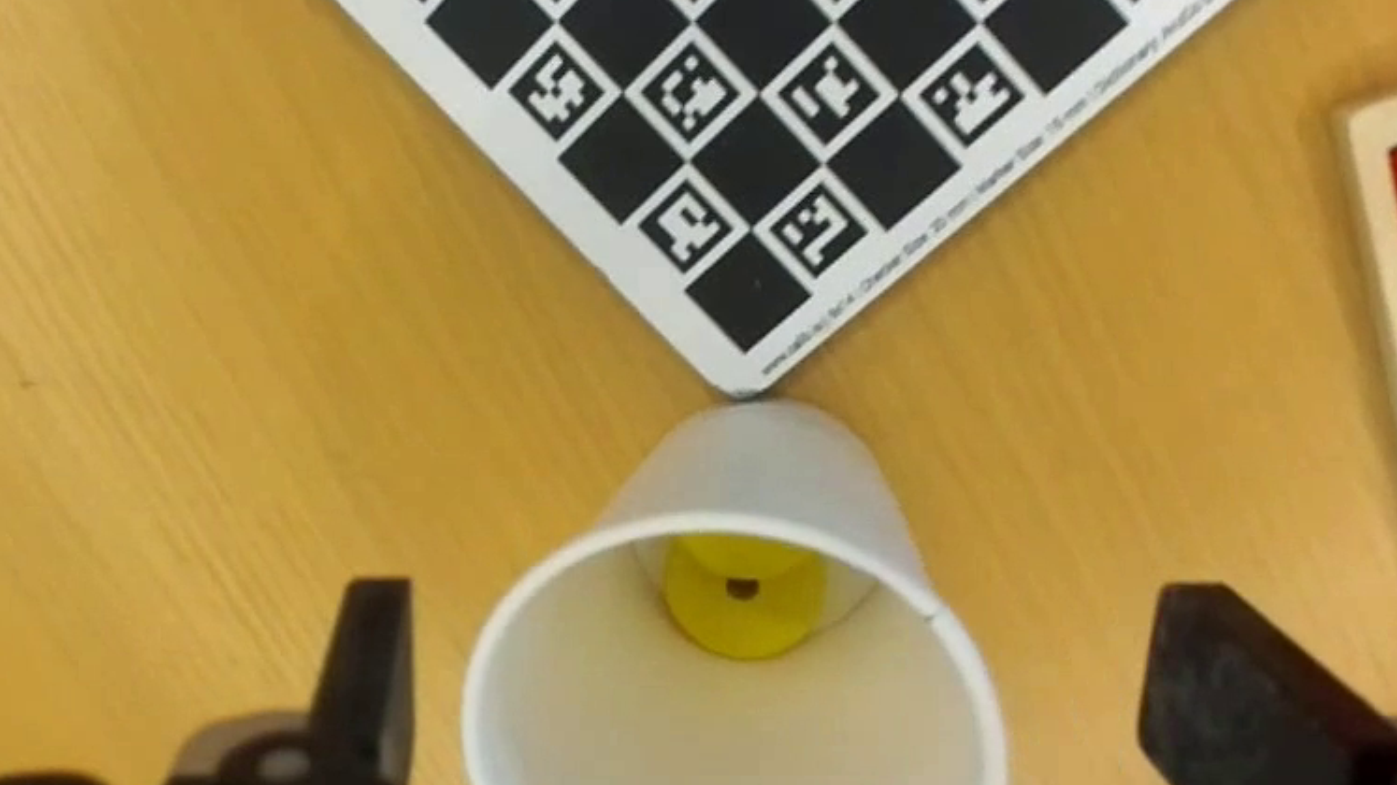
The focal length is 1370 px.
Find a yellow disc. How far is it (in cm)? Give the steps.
Location: (748, 615)
Endpoints: (663, 587), (821, 610)
Span in pixels = sqrt((821 - 663)^2 + (610 - 587)^2) = 160 px
True span: about 3.5 cm
Depth = focal length * true span / span in pixels = 1370 * 3.5 / 160 = 30.0 cm
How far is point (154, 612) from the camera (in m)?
0.371
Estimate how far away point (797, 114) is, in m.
0.282
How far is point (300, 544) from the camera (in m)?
0.355
